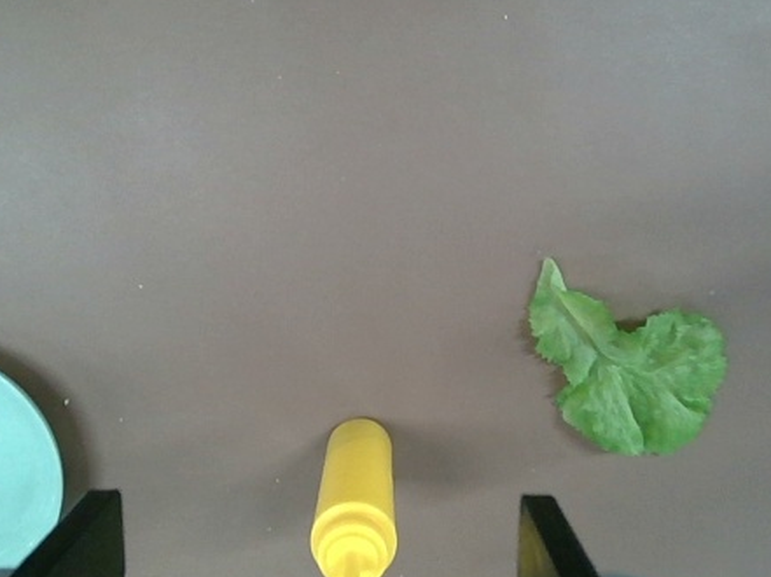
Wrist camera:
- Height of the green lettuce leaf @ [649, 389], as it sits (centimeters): 2.2
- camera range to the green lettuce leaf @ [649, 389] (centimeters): 48.8
